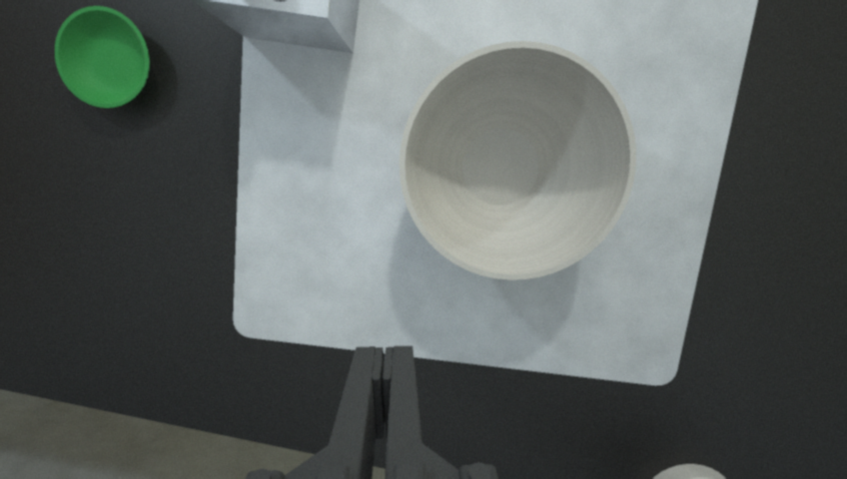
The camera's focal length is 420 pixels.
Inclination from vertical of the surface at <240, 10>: 0°
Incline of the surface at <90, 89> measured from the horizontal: 49°
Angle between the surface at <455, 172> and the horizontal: 39°
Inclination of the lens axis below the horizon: 81°
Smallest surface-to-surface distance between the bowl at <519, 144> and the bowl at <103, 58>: 22.3 centimeters
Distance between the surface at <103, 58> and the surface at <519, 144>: 35.7 centimeters
